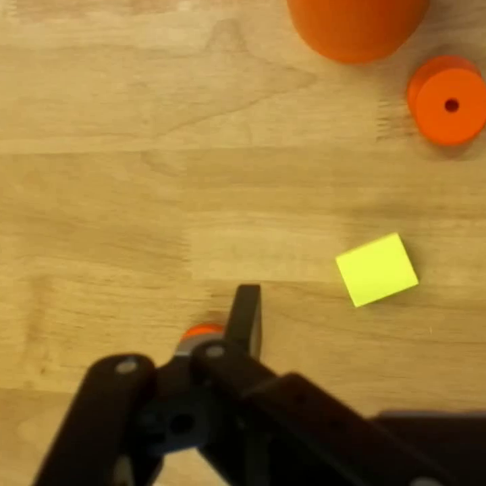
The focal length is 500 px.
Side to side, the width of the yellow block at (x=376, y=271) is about 3 cm.
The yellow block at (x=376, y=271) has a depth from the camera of 24 cm.
